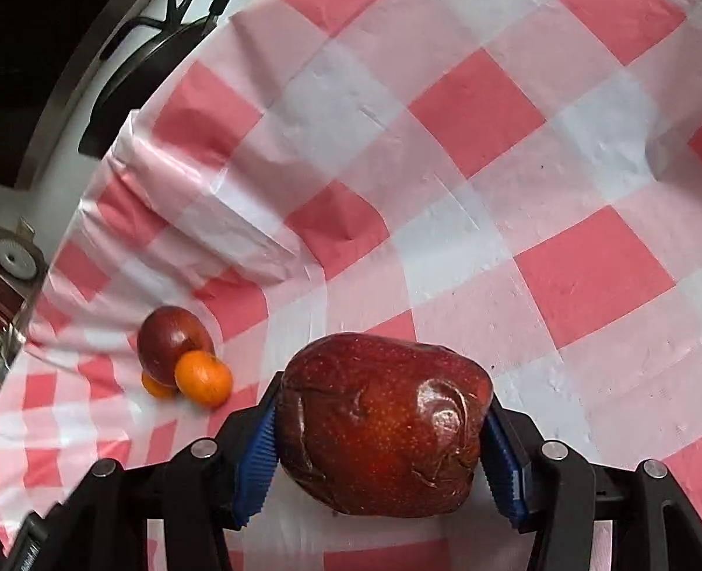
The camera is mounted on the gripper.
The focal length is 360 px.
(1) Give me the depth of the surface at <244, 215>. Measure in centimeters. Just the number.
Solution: 22.3
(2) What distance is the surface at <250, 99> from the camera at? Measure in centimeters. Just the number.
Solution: 17.4
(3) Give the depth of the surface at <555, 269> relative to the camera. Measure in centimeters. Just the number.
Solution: 13.7
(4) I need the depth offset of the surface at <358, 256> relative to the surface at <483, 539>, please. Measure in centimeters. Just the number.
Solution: 14.1
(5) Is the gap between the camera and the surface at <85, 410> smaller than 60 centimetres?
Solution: Yes
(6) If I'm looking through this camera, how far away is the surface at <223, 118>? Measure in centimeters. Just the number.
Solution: 18.0
